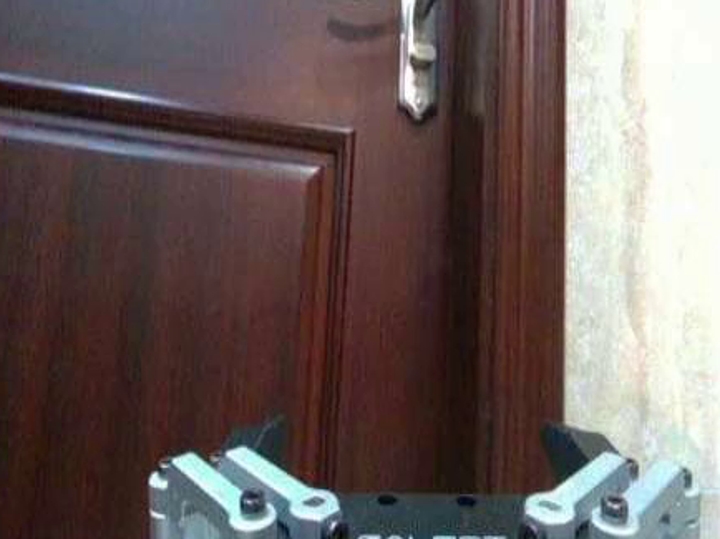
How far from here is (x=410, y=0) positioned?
595 mm

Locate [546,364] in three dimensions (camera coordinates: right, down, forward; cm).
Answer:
(16.3, 6.1, 46.5)

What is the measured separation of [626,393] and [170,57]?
51.0cm

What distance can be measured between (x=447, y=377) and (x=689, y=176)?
28.6 centimetres

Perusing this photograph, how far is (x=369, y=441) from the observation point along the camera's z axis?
548 mm

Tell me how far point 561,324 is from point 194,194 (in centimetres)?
36.4

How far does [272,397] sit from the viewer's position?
541 mm

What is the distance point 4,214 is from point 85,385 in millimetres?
143

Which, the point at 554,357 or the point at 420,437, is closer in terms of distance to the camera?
the point at 554,357

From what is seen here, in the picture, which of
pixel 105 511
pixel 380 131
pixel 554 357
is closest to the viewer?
pixel 554 357

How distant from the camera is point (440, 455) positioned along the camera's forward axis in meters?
0.546

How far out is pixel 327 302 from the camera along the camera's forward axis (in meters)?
0.556

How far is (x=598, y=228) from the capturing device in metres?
0.503

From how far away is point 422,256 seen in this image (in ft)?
1.879

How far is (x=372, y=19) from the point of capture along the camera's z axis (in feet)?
1.948

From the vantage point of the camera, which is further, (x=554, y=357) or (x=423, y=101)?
(x=423, y=101)

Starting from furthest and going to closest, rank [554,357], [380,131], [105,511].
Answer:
[380,131] > [105,511] > [554,357]

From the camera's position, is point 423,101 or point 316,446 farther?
point 423,101

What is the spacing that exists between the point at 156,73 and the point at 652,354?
52.8 cm

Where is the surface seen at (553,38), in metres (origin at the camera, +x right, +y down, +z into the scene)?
(0.185, -0.166, 0.503)

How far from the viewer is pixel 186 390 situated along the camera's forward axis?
531 mm

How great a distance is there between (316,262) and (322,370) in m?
0.082

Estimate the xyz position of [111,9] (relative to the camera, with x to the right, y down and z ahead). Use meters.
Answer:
(-0.250, -0.198, 0.554)
